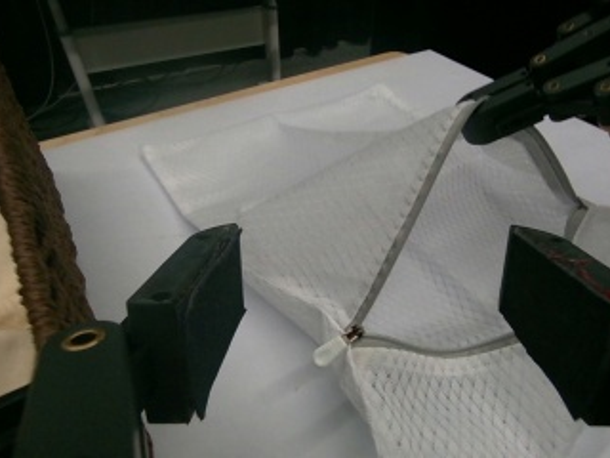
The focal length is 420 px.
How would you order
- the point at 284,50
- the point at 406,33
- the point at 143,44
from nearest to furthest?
the point at 406,33
the point at 143,44
the point at 284,50

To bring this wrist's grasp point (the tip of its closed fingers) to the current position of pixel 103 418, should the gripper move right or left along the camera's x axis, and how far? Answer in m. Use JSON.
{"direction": "left", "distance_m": 0.041}

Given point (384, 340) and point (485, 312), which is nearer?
point (384, 340)

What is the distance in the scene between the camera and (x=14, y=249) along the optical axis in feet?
0.485

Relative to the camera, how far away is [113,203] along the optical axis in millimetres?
353

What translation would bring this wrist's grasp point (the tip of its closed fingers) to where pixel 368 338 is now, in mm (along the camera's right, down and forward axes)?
(16, 49, 101)

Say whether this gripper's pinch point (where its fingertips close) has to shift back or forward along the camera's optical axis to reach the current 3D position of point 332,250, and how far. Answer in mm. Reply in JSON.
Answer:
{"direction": "forward", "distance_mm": 121}

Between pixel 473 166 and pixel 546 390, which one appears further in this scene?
pixel 473 166

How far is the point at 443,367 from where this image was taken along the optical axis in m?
0.227

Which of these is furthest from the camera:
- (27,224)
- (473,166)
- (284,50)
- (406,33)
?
(284,50)

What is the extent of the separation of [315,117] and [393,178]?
0.834 feet

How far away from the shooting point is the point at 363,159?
0.238m

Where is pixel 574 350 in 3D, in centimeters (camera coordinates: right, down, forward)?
(4.5, 2.0, 6.5)

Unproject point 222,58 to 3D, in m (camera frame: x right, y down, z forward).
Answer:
(-0.387, -0.804, 1.975)

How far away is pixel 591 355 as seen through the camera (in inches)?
2.41

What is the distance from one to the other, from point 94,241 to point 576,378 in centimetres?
32.7

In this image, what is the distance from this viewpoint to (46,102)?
1687 mm

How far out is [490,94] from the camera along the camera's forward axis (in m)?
0.209

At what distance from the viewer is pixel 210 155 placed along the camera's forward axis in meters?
0.399

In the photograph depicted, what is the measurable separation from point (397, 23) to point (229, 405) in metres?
1.353

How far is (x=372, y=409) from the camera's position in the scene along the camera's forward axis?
190 mm

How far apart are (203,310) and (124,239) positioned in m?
0.277

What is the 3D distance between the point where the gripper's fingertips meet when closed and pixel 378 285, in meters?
0.106

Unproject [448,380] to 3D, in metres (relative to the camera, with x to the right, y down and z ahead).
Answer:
(0.080, 0.084, 0.224)

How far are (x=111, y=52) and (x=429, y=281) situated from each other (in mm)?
1566

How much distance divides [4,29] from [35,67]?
0.145m

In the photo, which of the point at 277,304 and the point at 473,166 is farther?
the point at 473,166
